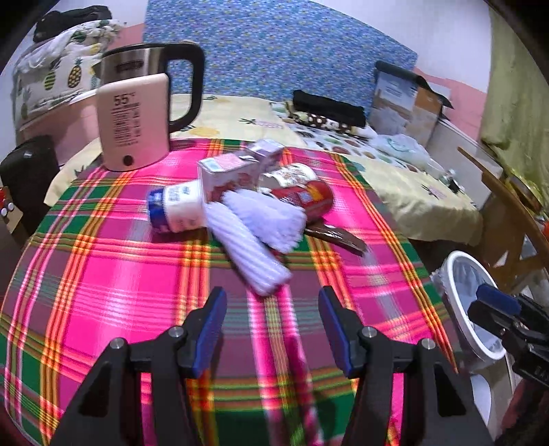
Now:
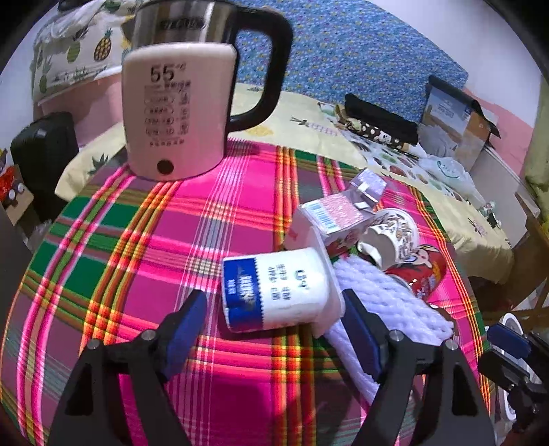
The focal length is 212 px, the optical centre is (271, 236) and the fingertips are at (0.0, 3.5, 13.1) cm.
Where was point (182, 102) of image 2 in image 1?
[135, 116]
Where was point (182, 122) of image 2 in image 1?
[136, 129]
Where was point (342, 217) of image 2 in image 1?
[227, 164]
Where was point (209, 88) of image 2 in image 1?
[152, 105]
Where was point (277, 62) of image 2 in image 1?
[197, 78]
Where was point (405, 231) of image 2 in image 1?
[297, 174]
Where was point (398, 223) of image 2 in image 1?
[288, 169]
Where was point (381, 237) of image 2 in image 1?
[271, 179]
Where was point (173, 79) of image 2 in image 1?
[128, 102]
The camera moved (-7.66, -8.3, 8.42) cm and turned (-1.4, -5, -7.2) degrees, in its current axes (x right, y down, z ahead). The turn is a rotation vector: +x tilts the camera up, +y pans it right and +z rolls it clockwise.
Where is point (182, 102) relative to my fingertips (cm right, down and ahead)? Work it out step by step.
Match in image 1: (135, 116)
Lens distortion: too large to triangulate
Estimated depth ≈ 16.4 cm
Right of the camera ≈ -8.8 cm
Down from the camera ≈ -13.2 cm
Offset = (right, down, depth) - fingertips = (-8.8, -13.2, 16.4) - (0.0, 3.5, 13.1) = (-8.8, -16.7, 3.3) cm
Between the fingers? no
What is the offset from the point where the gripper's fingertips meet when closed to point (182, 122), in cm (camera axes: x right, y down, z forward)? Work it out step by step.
Match in image 1: (136, 129)
Lens distortion: too large to triangulate
Estimated depth ≈ 18.1 cm
Right of the camera ≈ -9.1 cm
Down from the camera ≈ -11.7 cm
Offset = (right, down, depth) - fingertips = (-9.1, -11.7, 18.1) - (0.0, 3.5, 13.1) = (-9.1, -15.2, 5.0) cm
Between the fingers? no
